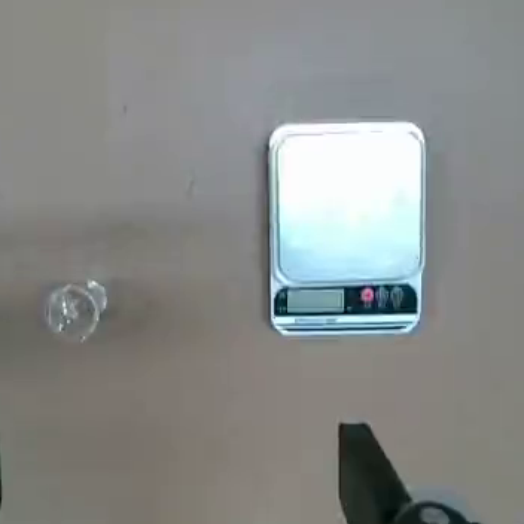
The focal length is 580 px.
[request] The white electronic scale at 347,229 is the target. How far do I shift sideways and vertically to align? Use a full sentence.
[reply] Depth aside, aligning with the white electronic scale at 347,229 needs a move of 14.0 cm to the right and 0.6 cm up.
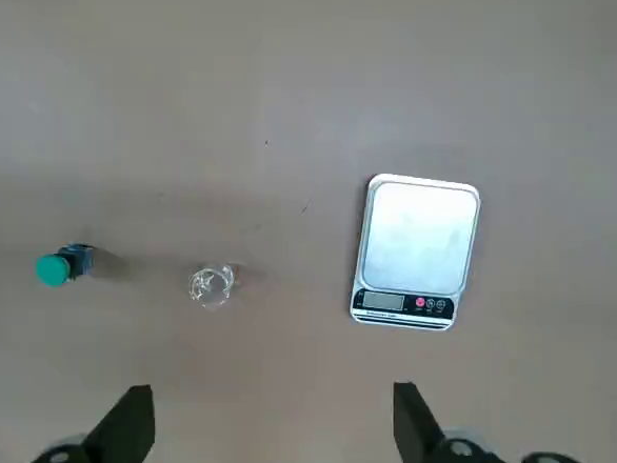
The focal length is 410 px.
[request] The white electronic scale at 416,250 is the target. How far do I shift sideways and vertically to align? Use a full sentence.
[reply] Depth aside, aligning with the white electronic scale at 416,250 needs a move of 15.9 cm to the right and 0.1 cm up.
